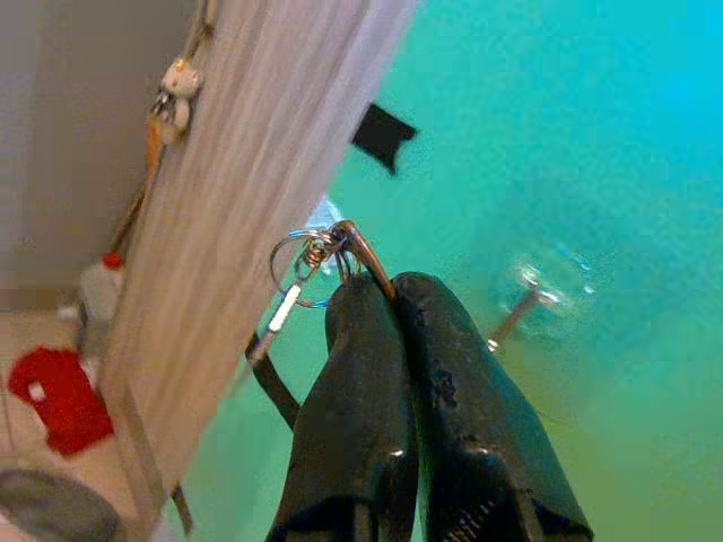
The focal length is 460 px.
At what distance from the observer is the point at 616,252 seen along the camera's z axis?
13.4 centimetres

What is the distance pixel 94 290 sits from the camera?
764 mm

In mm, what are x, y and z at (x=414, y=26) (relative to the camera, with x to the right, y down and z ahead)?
(20, -94, 177)

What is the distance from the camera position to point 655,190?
127mm

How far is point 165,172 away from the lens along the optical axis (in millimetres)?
560

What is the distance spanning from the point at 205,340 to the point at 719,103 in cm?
48.5

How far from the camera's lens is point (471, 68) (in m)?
0.162

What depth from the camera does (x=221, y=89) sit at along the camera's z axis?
1.529 feet

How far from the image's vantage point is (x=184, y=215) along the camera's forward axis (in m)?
0.529

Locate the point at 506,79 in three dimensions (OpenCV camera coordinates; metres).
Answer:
(0.049, -0.064, 0.153)

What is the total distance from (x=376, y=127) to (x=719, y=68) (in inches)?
4.52

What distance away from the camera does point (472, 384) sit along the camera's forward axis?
6.3 centimetres

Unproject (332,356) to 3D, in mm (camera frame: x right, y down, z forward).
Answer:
(-5, 14, 71)

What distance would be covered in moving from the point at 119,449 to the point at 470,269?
0.815m

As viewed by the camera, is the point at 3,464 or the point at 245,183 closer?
the point at 245,183

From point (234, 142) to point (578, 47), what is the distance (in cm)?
37.0

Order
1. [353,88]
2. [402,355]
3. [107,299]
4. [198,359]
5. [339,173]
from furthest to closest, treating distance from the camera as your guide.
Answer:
1. [107,299]
2. [198,359]
3. [353,88]
4. [339,173]
5. [402,355]

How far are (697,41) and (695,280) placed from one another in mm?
63

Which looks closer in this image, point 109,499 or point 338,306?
point 338,306

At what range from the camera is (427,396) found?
6.5cm

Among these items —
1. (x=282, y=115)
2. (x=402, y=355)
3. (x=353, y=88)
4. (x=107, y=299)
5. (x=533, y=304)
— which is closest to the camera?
(x=402, y=355)

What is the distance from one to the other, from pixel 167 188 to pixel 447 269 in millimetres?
481

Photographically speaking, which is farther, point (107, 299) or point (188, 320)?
point (107, 299)
